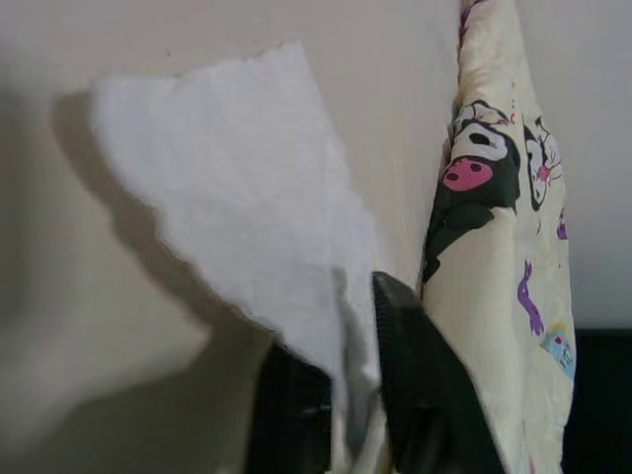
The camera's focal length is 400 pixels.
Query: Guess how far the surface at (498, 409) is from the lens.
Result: Approximately 18.2 cm.
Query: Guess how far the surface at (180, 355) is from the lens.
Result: Approximately 8.0 cm.
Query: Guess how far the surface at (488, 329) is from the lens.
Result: Approximately 21.3 cm.
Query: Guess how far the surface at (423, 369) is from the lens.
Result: Approximately 7.2 cm.
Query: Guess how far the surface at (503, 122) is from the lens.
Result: Approximately 41.2 cm.
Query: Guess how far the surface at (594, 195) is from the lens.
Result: Approximately 88.1 cm.
